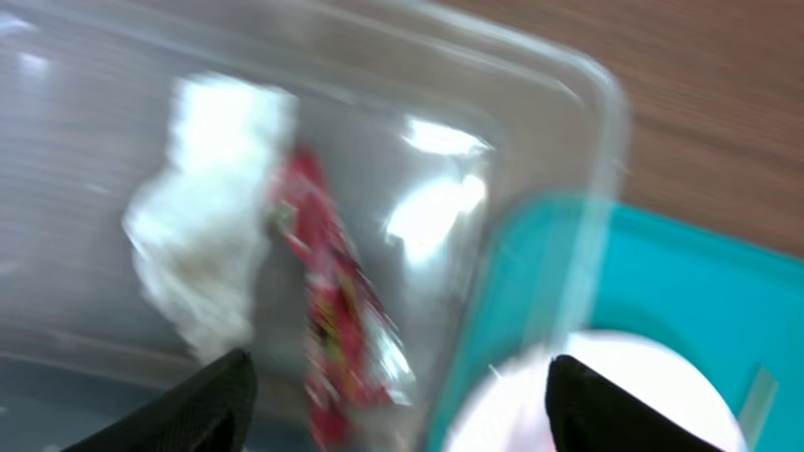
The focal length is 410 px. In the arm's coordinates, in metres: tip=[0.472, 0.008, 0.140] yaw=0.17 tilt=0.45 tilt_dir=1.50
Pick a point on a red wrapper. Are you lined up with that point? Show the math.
Red wrapper: pixel (358, 376)
Spot straight below the gripper: (373, 280)
Error right in the picture ≈ -0.008 m
Error up in the picture ≈ -0.042 m
Picture right, in the arm's axes = (cos(yaw), sin(yaw)) = (cos(0.17), sin(0.17)) = (0.986, 0.169)
Picture up, in the arm's axes = (-sin(yaw), cos(yaw)) = (-0.169, 0.986)
Move = error right × picture right + error up × picture up = -0.008 × (0.986, 0.169) + (-0.042) × (-0.169, 0.986) = (-0.001, -0.043) m
Goal = tip + move = (0.472, 0.008) + (-0.001, -0.043) = (0.471, -0.035) m
Distance to move = √((-0.001)² + (-0.043)²) = 0.043 m
Lined up (within 0.02 m)? 0.043 ≥ 0.02, so no
